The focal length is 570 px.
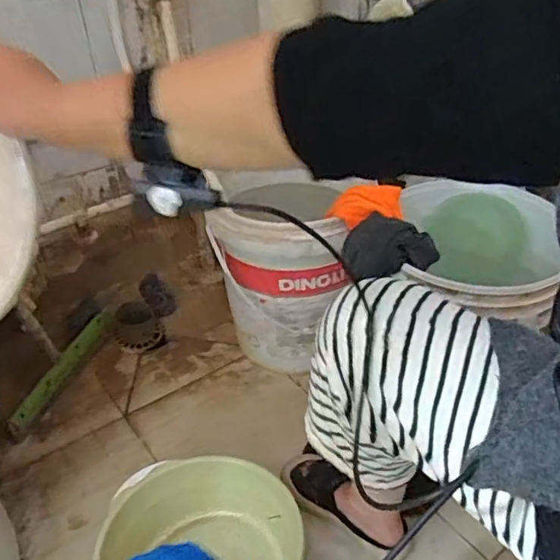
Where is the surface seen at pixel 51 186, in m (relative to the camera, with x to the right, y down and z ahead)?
(-0.434, -0.173, 1.157)

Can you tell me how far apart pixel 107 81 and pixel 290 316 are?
0.634m

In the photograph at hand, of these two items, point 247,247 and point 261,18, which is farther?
point 261,18

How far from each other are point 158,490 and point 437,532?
42.8 cm

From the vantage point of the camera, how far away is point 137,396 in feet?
3.597

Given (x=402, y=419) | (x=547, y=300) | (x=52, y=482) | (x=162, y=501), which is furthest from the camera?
(x=52, y=482)

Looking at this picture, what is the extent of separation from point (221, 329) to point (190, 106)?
863 millimetres

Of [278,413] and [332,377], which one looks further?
[278,413]

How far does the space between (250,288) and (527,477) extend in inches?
30.34

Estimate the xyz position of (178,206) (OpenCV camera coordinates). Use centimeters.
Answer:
(-8.1, -5.7, 47.8)

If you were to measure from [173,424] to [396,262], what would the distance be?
0.530m

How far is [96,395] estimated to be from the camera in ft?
3.584

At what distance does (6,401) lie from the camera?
41.29 inches

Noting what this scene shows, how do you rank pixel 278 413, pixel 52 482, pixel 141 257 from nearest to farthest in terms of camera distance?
pixel 52 482
pixel 278 413
pixel 141 257

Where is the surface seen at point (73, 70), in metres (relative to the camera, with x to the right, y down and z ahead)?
(-0.373, -0.377, 1.122)

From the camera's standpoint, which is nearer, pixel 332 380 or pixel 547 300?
pixel 332 380

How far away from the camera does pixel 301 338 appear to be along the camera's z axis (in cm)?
105.1

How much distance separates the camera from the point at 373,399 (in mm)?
532

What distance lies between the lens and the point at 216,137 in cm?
41.2

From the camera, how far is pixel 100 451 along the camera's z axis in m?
1.002

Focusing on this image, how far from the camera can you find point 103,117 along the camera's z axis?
44.9 centimetres

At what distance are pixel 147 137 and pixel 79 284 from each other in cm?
91.9

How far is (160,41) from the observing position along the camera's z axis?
1.154 meters
